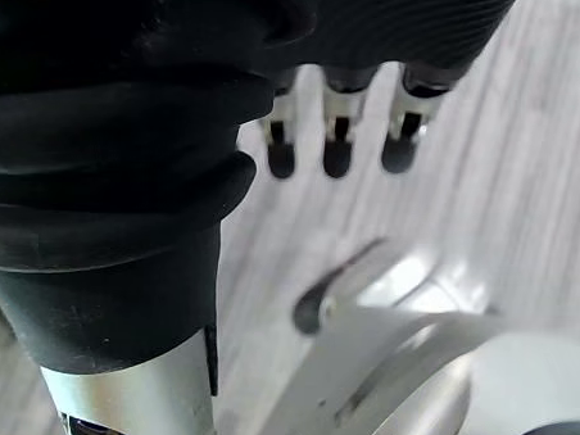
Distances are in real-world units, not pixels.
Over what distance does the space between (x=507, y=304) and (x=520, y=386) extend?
0.427 meters

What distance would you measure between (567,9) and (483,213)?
36.0cm

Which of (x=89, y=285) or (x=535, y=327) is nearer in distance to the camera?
(x=89, y=285)

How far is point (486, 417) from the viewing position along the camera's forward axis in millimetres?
148

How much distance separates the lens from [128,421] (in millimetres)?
87

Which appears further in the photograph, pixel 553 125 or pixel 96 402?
pixel 553 125

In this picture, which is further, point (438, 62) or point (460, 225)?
point (460, 225)

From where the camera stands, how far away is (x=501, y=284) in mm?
540

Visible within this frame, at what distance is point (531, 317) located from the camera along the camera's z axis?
53.1 centimetres

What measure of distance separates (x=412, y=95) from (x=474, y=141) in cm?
51.3

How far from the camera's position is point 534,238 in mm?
550

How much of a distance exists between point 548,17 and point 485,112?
191 millimetres

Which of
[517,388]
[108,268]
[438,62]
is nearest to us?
[108,268]

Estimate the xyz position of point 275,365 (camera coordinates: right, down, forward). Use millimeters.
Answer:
(-20, 203, 532)

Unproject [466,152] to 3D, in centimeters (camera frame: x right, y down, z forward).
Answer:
(26.0, -9.7, 57.4)

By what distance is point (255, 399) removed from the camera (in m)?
0.525

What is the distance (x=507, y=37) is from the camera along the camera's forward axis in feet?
1.977

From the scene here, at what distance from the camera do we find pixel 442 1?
73mm

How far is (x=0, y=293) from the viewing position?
0.231ft

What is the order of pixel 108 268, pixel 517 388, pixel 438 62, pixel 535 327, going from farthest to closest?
pixel 535 327
pixel 517 388
pixel 438 62
pixel 108 268

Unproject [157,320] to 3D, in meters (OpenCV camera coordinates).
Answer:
(-0.027, 0.021, 0.079)

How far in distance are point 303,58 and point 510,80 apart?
62.0 centimetres

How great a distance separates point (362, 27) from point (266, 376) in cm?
52.0
